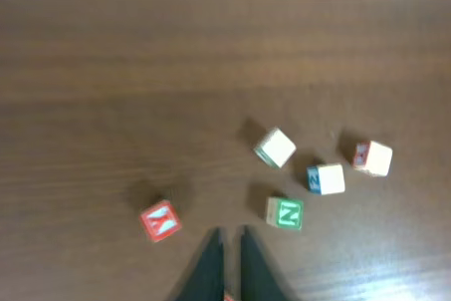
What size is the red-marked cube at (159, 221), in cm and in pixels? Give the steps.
Physical size ≈ 3.2 cm
Opposite edges: (145, 229), (175, 213)
Size in the image = √((175 − 145)² + (229 − 213)²) = 34 px
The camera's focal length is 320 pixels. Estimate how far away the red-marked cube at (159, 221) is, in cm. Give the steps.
Distance from the camera = focal length × physical size ÷ size in the image = 320 × 3.2 ÷ 34 = 30.1 cm
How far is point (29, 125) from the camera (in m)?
0.34
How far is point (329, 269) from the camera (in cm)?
38.5
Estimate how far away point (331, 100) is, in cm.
42.2
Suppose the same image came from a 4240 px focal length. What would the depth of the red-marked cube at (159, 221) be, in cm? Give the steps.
Distance from the camera = focal length × physical size ÷ size in the image = 4240 × 3.2 ÷ 34 = 399.1 cm
